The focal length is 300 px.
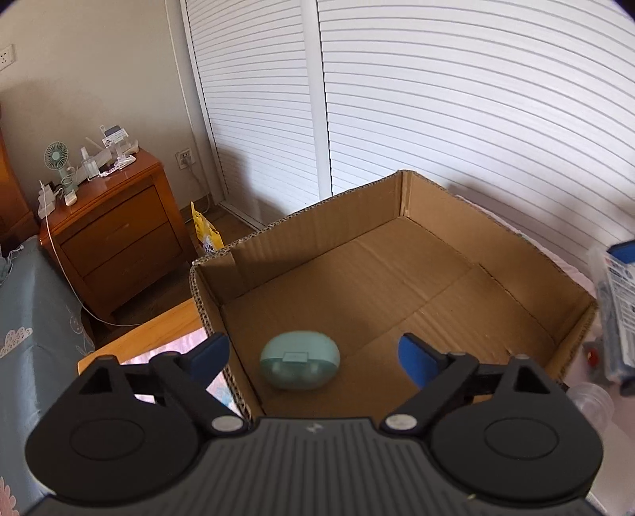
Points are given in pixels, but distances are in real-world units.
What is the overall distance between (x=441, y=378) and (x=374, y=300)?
18.4 centimetres

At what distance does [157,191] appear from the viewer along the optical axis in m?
0.845

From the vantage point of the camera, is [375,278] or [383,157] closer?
[375,278]

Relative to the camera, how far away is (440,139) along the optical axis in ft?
1.531

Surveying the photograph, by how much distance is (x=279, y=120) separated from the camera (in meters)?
0.808

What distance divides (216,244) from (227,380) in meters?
0.761

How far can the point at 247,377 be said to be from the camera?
0.218 meters

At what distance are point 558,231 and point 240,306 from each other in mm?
507

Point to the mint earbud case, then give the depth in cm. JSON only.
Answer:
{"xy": [300, 366], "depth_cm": 20.1}

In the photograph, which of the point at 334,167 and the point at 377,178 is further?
the point at 334,167

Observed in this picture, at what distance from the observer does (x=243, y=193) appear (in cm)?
128.0

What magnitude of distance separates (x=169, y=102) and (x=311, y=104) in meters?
0.806

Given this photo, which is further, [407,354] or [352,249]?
[352,249]

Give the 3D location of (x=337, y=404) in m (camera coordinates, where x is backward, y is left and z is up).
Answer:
(-0.196, -0.017, -0.099)

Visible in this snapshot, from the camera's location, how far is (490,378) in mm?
79

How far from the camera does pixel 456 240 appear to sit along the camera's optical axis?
28.8 centimetres

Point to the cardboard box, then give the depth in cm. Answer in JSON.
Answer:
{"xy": [492, 222], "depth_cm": 23.2}

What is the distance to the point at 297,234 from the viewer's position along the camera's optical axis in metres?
0.282

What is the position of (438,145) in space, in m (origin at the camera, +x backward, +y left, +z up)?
(-0.478, -0.229, 0.223)
